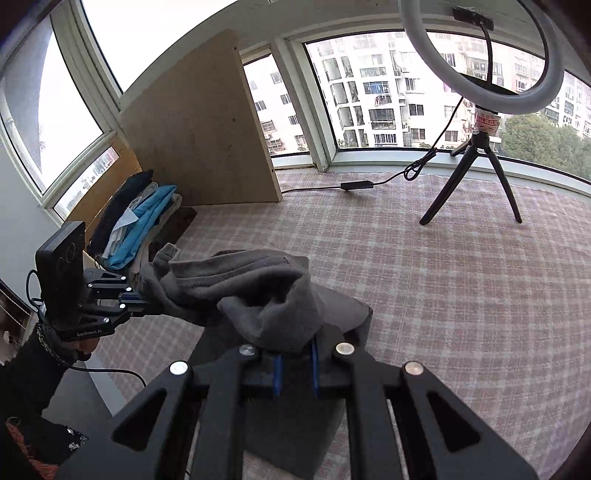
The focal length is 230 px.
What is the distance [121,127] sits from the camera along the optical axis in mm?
549

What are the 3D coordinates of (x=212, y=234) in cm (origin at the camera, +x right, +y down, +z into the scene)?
(-18.9, -2.8, 50.0)

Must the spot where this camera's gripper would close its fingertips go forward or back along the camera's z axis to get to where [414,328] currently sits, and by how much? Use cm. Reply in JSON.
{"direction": "forward", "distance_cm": 10.4}

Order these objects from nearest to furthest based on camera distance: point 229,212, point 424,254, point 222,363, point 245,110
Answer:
point 222,363
point 424,254
point 245,110
point 229,212

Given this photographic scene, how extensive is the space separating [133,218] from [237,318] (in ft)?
1.57

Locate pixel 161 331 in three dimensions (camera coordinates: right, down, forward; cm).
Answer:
(-26.4, 16.7, 37.2)

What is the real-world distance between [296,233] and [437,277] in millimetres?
246

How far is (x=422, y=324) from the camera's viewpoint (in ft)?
0.76

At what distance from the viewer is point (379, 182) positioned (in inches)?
16.12

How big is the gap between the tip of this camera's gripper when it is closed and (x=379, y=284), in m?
0.19

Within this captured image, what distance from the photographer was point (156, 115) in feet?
1.46

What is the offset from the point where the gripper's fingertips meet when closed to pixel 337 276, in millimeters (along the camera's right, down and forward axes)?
(59, 6, 191)

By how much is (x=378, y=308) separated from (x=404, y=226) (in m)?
0.14

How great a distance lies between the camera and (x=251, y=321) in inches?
3.78

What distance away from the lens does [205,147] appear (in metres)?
0.46

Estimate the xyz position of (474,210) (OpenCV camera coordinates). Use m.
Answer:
(0.292, -0.060, 0.284)

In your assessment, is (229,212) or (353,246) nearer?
(353,246)

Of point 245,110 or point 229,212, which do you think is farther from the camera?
point 229,212

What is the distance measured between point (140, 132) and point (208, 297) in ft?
2.29

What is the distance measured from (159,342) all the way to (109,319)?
0.25 meters

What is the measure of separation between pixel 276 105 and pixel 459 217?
1.476 feet

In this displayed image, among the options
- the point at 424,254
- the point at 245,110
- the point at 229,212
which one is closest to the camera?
the point at 424,254

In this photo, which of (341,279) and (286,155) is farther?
(286,155)

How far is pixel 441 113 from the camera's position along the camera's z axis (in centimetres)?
34.2

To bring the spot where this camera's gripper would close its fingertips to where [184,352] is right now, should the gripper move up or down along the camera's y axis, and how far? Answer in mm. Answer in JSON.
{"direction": "down", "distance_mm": 143}

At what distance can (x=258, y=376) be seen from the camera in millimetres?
72

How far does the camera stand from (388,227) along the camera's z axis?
1.114 feet
